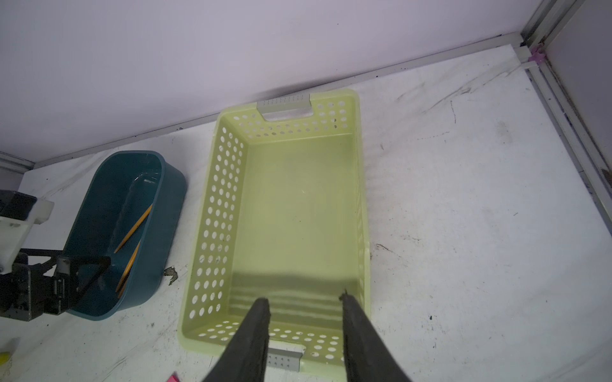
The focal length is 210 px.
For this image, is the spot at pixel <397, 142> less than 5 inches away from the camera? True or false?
False.
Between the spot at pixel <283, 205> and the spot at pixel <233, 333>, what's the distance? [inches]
6.6 inches.
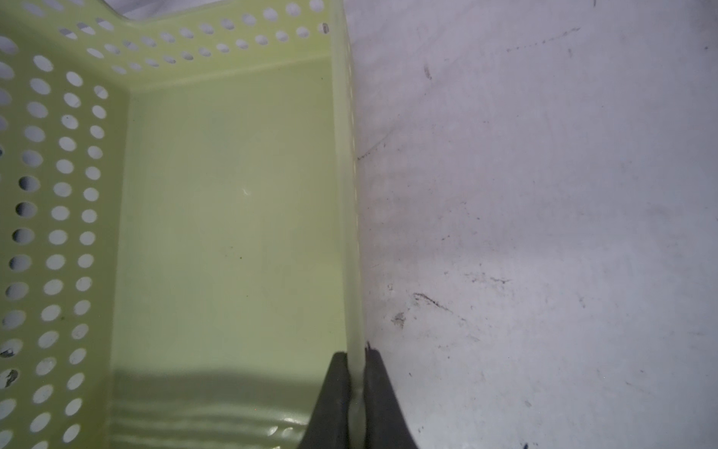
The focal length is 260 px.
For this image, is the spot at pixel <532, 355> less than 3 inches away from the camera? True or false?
False.
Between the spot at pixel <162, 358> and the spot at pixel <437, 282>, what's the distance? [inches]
7.6 inches.
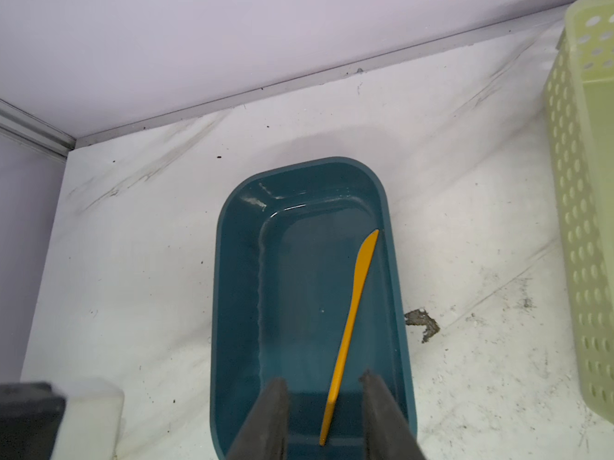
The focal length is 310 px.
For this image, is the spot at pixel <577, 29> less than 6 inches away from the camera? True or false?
False.
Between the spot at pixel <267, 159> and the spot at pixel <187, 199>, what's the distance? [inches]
4.7 inches.
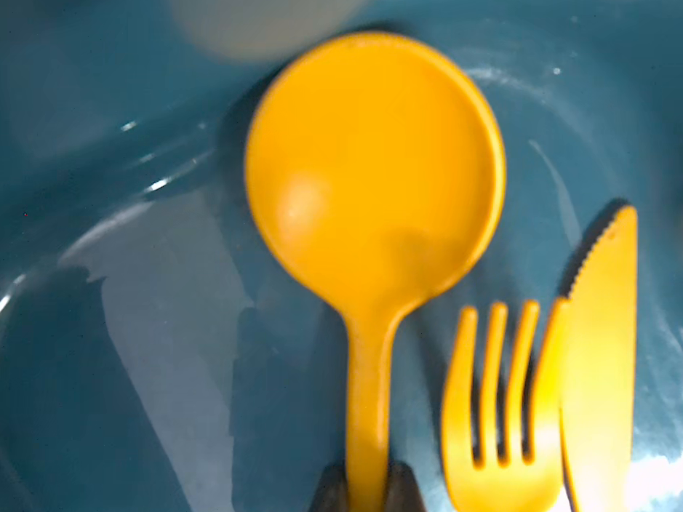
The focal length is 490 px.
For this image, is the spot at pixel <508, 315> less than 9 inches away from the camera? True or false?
True.
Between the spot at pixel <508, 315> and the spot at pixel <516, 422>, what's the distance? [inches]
0.8 inches.
